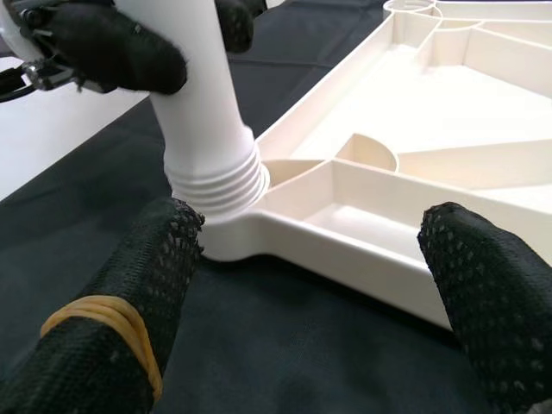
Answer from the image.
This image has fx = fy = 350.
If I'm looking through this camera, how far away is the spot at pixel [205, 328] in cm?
18.6
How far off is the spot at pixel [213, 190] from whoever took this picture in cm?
18.9
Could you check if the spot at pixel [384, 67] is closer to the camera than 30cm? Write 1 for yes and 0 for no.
0
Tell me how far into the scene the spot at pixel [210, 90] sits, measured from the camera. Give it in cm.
16.7
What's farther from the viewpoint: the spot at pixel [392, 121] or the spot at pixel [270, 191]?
spot at pixel [392, 121]
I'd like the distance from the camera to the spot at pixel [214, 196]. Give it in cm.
19.0
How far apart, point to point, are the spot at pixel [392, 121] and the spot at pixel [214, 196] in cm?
18.4
